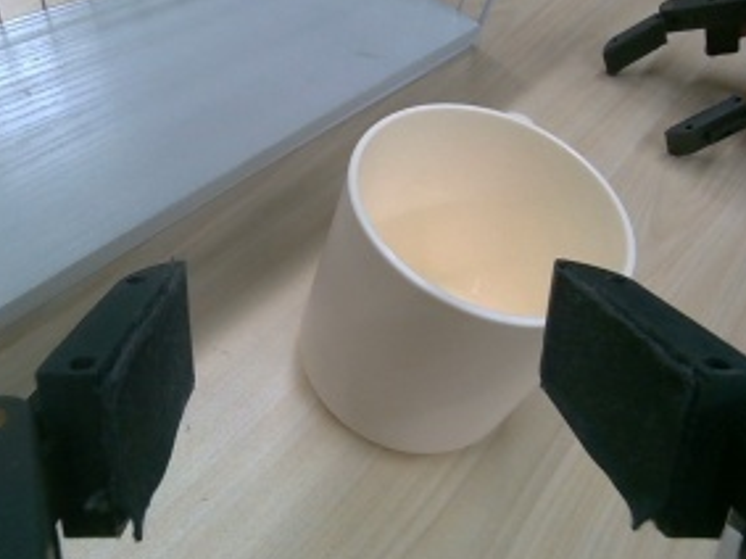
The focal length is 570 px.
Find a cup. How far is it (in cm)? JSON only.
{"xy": [475, 201], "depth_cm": 20.7}
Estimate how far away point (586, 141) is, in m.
0.338
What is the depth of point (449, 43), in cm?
35.3
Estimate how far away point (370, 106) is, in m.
0.321
